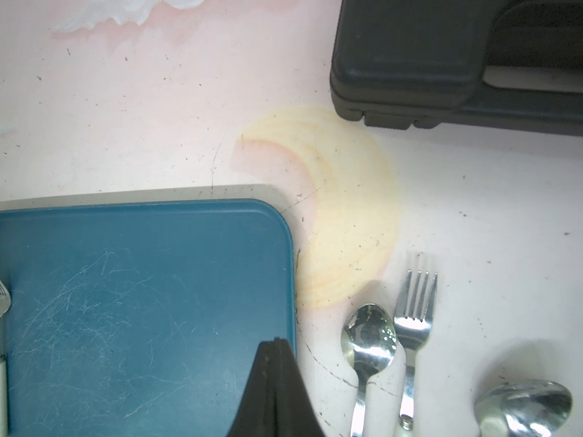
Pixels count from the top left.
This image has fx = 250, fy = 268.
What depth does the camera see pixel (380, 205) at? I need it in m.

About 0.185m.

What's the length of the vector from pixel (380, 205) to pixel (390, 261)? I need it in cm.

3.8cm or so.

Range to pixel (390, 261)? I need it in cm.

That's 18.3cm.

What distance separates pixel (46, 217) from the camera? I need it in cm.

I'd estimate 24.0cm.

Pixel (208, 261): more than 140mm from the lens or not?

yep

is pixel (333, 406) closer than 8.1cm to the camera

nope

